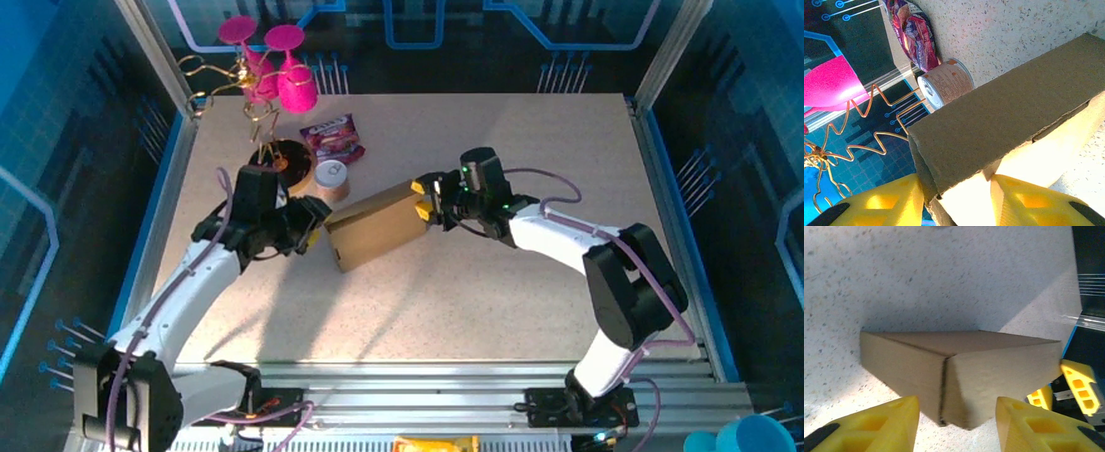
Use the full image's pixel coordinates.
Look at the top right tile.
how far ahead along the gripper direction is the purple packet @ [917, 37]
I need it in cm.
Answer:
about 24.4 cm
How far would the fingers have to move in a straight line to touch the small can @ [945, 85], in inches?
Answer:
about 7.8 in
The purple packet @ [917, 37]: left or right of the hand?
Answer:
left
